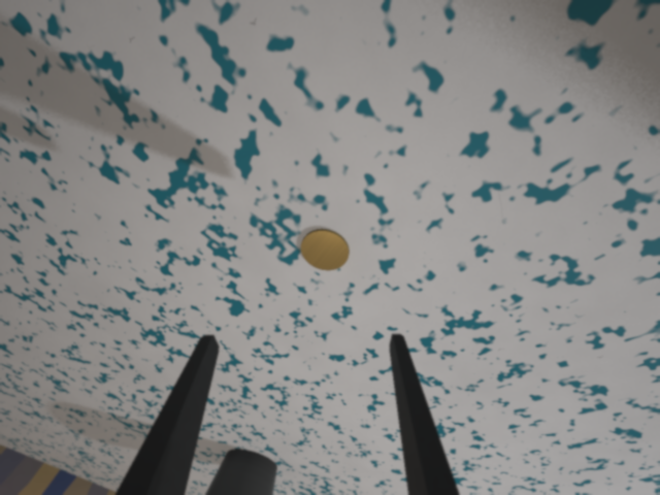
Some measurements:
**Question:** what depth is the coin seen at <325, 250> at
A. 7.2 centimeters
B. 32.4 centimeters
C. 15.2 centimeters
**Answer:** C. 15.2 centimeters

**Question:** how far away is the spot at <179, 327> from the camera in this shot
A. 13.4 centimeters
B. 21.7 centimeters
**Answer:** B. 21.7 centimeters

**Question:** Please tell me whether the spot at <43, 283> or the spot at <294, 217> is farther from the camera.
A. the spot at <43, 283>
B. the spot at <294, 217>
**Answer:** A. the spot at <43, 283>

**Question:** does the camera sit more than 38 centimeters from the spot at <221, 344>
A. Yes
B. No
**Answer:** B. No

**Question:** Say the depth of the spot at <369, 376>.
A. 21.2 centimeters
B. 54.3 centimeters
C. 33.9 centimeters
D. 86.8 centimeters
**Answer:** A. 21.2 centimeters

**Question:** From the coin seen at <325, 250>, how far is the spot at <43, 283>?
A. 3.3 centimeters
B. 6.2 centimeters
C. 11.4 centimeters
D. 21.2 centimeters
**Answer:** D. 21.2 centimeters

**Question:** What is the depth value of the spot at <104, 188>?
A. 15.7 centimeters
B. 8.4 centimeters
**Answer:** A. 15.7 centimeters

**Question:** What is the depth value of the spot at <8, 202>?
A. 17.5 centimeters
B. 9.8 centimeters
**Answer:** A. 17.5 centimeters

